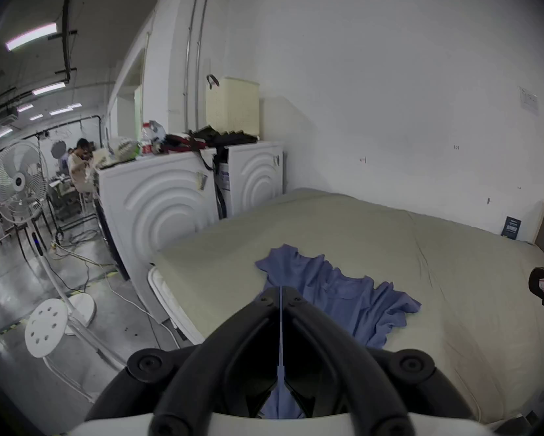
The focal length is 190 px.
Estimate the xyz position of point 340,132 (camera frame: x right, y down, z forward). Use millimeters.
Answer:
(479, -600, 1167)

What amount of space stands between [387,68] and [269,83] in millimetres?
977

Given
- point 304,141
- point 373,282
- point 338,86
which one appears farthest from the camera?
point 304,141

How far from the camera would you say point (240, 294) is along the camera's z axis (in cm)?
47.3

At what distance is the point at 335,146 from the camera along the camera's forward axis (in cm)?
122.4

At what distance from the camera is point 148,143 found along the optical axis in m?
0.742

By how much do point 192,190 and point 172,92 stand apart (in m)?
1.206

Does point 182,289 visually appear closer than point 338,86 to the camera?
Yes

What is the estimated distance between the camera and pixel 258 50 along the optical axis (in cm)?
124.5

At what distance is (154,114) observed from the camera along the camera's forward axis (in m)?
1.460

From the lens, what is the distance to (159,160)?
65.6 cm

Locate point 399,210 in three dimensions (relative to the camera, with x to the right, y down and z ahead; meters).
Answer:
(0.792, -0.039, 0.980)

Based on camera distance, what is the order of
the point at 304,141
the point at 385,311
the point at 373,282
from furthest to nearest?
the point at 304,141 → the point at 373,282 → the point at 385,311

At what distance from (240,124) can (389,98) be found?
1.063 metres

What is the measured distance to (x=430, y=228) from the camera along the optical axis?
742 millimetres

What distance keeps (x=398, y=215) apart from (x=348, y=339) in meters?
1.095

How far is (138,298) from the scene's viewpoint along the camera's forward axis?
1192mm

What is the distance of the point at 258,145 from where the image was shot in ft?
3.678

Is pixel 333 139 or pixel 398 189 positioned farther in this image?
pixel 333 139

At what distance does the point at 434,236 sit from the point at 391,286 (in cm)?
52.0

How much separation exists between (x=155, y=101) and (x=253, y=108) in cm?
109.2

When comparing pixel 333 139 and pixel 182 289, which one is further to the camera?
pixel 333 139

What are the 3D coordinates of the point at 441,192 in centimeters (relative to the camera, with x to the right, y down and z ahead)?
(109.7, -14.6, 86.2)
